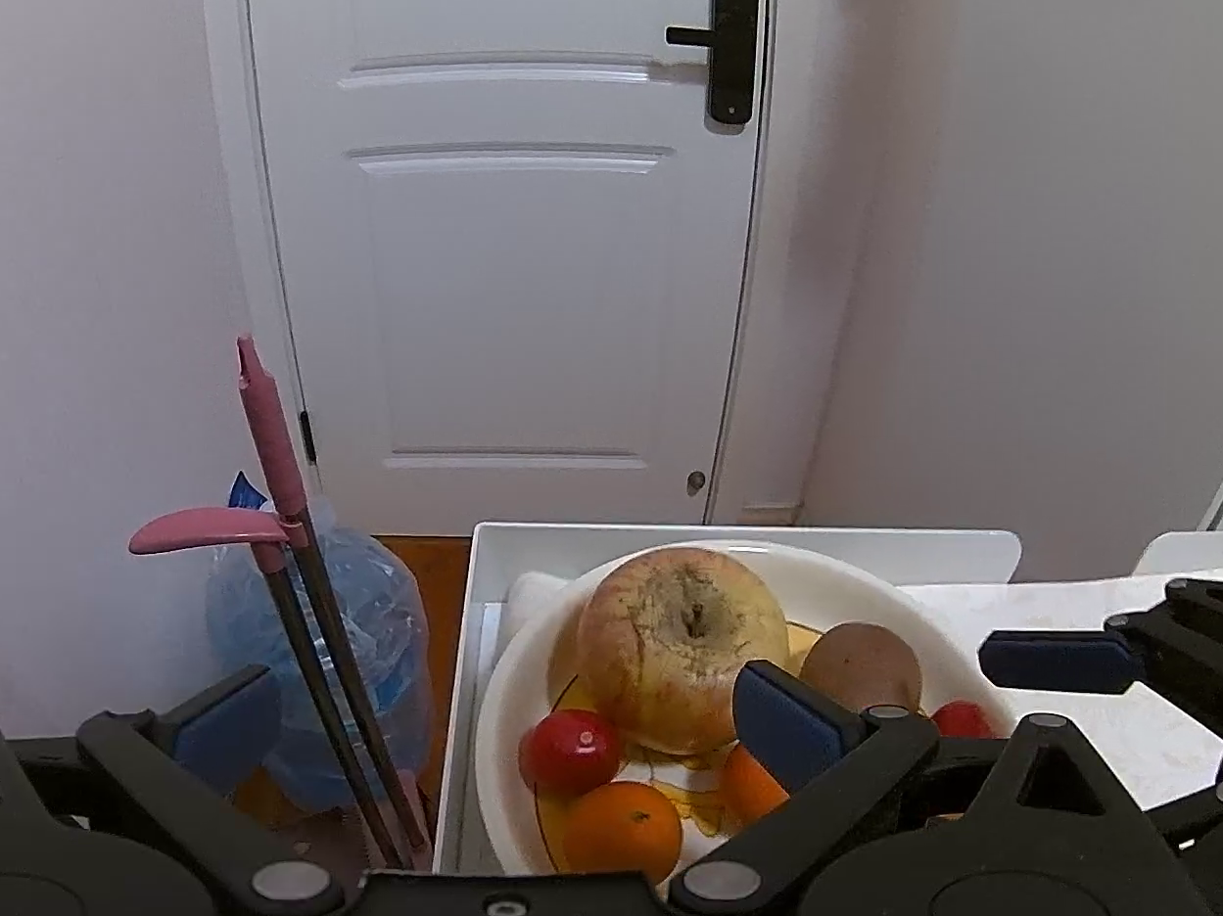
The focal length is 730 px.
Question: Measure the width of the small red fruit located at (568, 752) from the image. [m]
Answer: Around 0.032 m, I'd say.

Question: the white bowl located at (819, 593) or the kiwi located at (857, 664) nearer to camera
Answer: the kiwi

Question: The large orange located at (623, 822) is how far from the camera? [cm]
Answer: The large orange located at (623, 822) sits about 19.9 cm away.

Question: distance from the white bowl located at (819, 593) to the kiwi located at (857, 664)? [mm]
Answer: approx 56 mm

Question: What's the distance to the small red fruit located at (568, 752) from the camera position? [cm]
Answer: Roughly 22.0 cm from the viewpoint.

